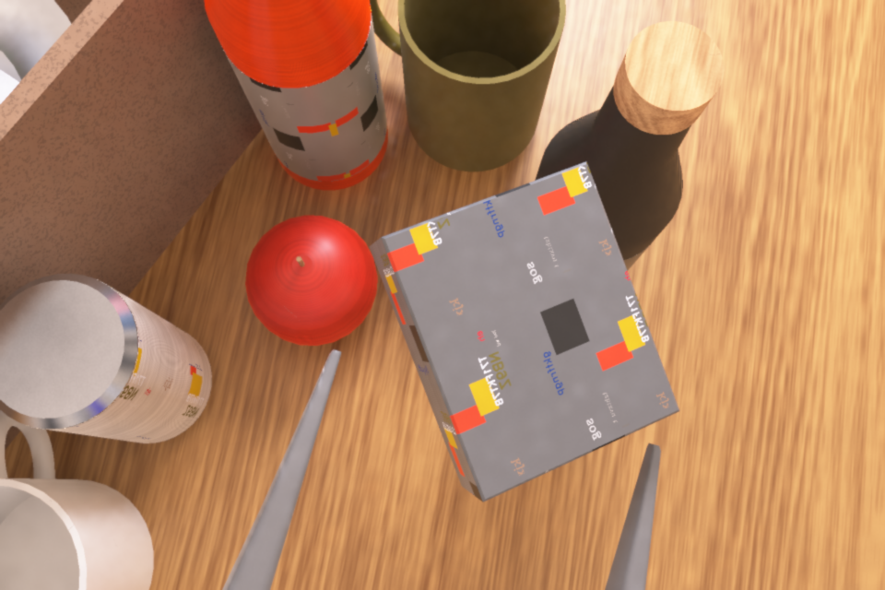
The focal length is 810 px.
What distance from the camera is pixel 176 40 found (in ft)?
1.19

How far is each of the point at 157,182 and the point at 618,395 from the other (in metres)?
0.28

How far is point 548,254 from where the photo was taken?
0.788 ft

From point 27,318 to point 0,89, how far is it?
0.11 m

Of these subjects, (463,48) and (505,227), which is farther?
(463,48)

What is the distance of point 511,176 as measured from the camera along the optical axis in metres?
0.48

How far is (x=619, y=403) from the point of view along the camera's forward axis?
24.3 centimetres

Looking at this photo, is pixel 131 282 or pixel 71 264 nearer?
pixel 71 264

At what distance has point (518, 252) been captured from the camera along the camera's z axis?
0.24 m

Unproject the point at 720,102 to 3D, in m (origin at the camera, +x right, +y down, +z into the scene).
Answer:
(0.170, -0.118, 0.494)

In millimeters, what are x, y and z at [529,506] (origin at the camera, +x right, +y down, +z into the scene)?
(47, 115, 438)

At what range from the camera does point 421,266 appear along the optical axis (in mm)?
232

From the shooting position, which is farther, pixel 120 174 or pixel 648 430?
pixel 648 430

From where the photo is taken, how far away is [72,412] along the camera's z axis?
328mm

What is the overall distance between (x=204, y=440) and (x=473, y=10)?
0.28 meters

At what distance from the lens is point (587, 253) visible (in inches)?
9.57

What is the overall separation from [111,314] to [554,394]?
0.20 metres

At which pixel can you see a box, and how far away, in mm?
(525, 330), 238 mm
